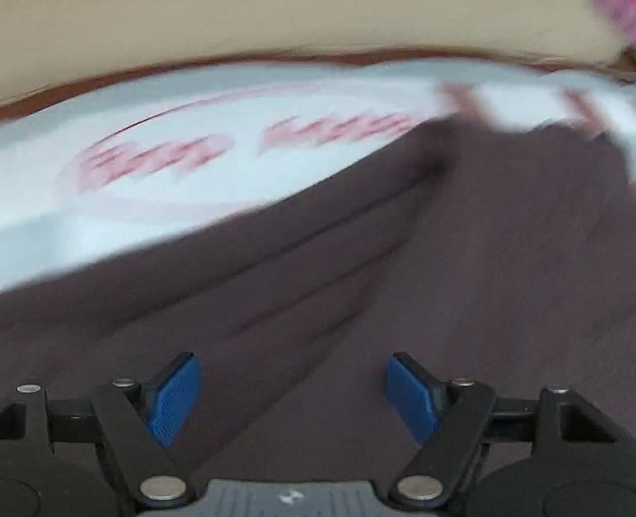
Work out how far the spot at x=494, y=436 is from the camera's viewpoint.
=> Maybe 9.1 cm.
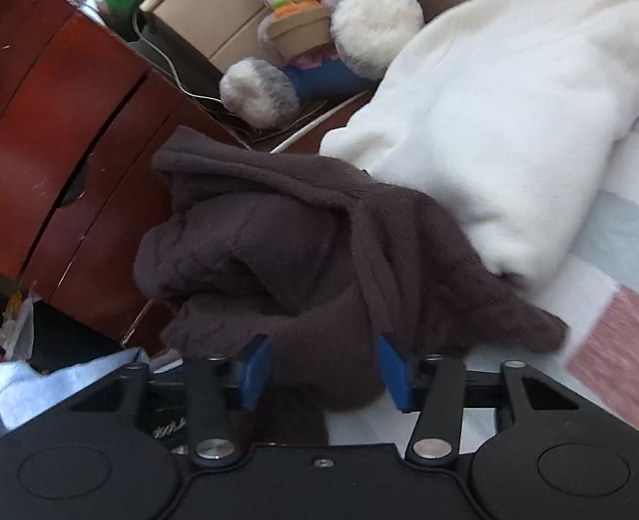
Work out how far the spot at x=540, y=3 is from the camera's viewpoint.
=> Maybe 23.0 cm.
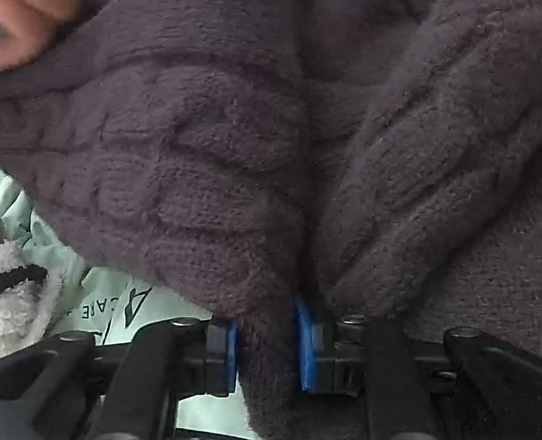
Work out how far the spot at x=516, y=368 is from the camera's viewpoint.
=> Maybe 7.8 cm.
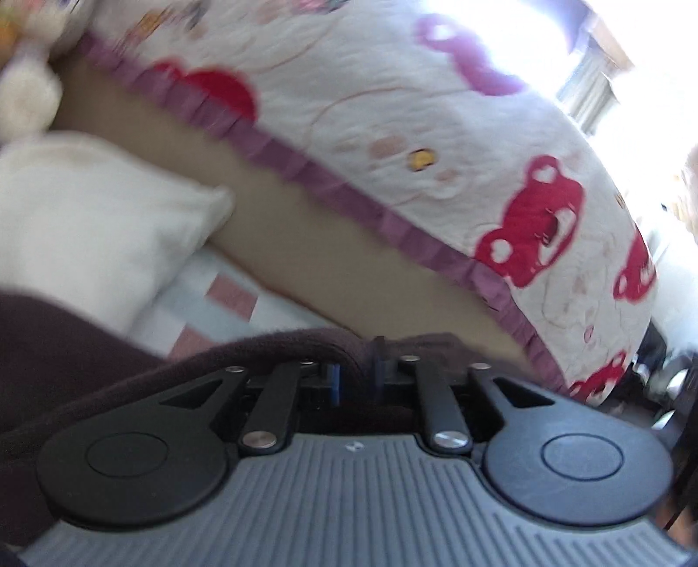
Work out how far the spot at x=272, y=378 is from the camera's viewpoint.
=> Maybe 8.9 cm.
